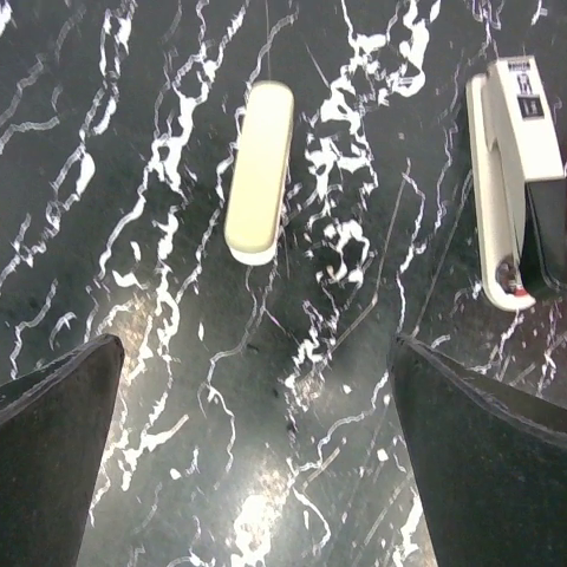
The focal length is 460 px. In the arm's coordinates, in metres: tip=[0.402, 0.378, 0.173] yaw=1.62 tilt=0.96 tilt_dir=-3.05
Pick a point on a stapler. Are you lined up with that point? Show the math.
Stapler: at (517, 165)
Going straight down, the gripper lands at: (271, 339)
Offset right in the picture ≈ 0.142 m
Offset up in the picture ≈ 0.098 m
Picture right, in the arm's axes = (cos(yaw), sin(yaw)) = (cos(1.62), sin(1.62)) = (-0.049, 0.999)
Picture up, in the arm's axes = (-sin(yaw), cos(yaw)) = (-0.999, -0.049)
Move = offset right · picture right + offset up · picture up = 0.142 · (-0.049, 0.999) + 0.098 · (-0.999, -0.049) = (-0.105, 0.137) m
New position = tip + move = (0.402, 0.378) + (-0.105, 0.137) = (0.297, 0.515) m
Length of the move = √((-0.105)² + 0.137²) = 0.173 m
Lined up (within 0.02 m)? 0.173 ≥ 0.02, so no
